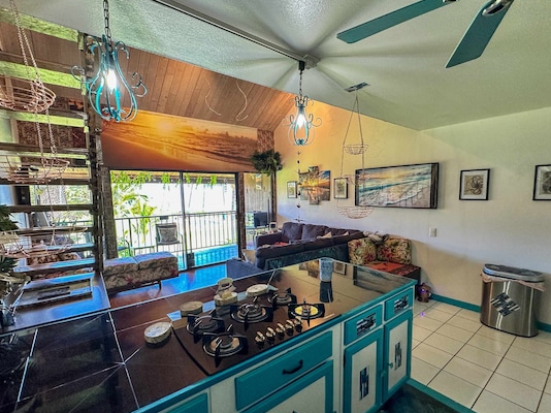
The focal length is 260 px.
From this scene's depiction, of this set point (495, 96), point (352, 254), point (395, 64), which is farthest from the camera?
point (352, 254)

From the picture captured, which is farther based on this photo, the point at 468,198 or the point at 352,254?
the point at 352,254

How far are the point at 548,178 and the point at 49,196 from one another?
441 centimetres

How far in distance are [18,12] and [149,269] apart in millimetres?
3638

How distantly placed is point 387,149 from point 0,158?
4.40m

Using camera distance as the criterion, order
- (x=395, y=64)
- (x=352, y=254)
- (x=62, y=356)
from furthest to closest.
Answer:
(x=352, y=254)
(x=395, y=64)
(x=62, y=356)

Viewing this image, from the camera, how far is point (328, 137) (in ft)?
17.2

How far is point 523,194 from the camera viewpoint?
2.81m

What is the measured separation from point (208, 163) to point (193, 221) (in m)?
1.41

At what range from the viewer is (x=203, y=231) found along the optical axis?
21.2 feet

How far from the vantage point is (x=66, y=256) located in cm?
263

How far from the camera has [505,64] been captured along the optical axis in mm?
1731

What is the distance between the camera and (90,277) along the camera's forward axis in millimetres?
2004

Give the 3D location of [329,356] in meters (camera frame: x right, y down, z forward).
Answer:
(0.29, 0.81, 1.32)

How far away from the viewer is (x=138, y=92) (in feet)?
15.6

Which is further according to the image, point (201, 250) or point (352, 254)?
point (201, 250)

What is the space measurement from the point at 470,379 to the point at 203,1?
3226 millimetres

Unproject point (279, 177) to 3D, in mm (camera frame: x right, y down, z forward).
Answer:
(119, -741, 6747)

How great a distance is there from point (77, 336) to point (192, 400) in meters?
0.74

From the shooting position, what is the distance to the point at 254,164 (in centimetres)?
635

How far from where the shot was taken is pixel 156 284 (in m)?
4.71

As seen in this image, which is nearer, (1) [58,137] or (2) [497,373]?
(2) [497,373]

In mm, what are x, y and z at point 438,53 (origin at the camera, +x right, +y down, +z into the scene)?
(1033, -963, 1629)
